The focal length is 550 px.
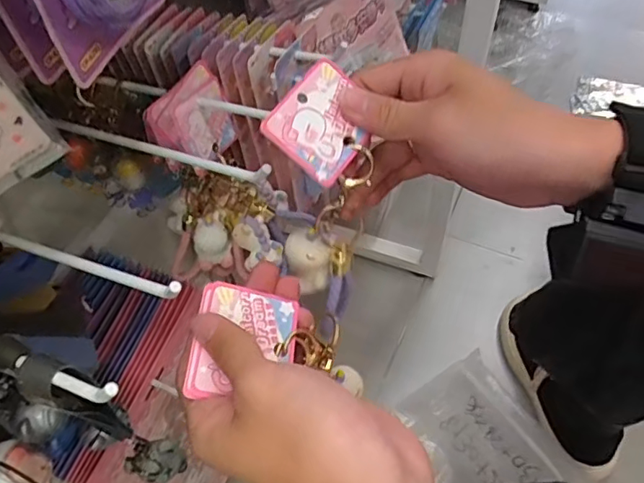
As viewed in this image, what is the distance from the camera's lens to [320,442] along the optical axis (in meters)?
0.206

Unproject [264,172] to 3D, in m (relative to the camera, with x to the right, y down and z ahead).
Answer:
(-0.033, -0.040, 0.313)

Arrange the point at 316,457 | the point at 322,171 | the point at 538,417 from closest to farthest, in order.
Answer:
the point at 316,457 < the point at 322,171 < the point at 538,417

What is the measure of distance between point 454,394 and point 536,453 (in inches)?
5.98

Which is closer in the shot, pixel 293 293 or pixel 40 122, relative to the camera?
pixel 40 122

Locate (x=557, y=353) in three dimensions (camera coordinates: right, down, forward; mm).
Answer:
(275, 131, 638)

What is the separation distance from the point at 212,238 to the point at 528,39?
1.025 meters

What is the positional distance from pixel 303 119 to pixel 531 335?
474 mm

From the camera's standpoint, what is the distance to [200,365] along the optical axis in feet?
0.896

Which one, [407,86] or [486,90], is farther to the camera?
[407,86]

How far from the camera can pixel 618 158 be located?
26.8 centimetres

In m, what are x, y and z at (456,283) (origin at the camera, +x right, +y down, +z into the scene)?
(0.238, 0.075, 0.965)

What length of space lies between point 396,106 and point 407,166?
0.189 ft

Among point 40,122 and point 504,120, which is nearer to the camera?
point 40,122

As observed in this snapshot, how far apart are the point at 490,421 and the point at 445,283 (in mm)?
274

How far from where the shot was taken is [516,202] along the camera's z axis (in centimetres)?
31.4

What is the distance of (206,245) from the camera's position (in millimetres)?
442

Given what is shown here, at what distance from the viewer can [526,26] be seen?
1.216 m

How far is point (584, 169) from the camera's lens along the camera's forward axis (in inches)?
10.76

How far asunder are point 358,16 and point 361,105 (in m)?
0.245

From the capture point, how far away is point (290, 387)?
222mm

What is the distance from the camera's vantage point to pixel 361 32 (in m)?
0.512

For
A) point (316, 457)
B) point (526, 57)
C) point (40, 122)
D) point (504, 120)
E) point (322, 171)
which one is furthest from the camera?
point (526, 57)
